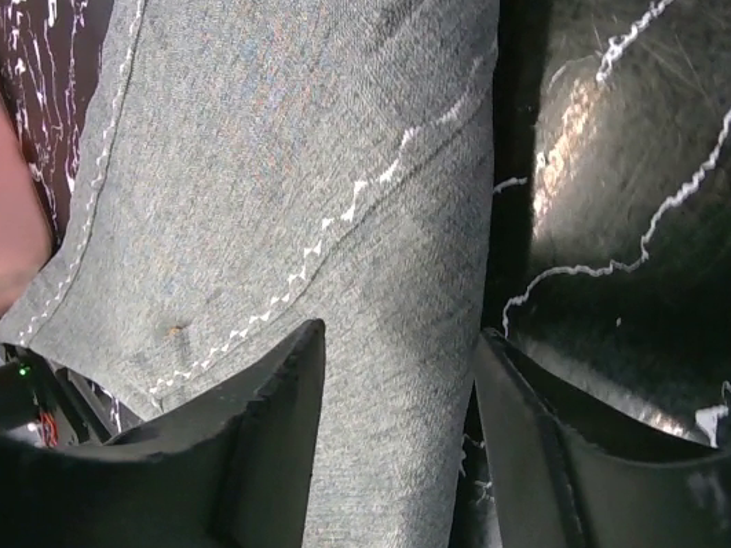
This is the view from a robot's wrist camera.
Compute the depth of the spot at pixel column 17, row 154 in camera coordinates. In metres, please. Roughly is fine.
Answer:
~0.43 m
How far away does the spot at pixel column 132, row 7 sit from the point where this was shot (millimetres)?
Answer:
~258 mm
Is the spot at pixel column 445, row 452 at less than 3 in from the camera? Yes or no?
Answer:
No
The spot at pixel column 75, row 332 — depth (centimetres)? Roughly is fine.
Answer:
~42 cm
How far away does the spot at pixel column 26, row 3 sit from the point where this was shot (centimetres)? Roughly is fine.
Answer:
~35 cm
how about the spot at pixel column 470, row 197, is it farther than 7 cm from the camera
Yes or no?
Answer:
Yes
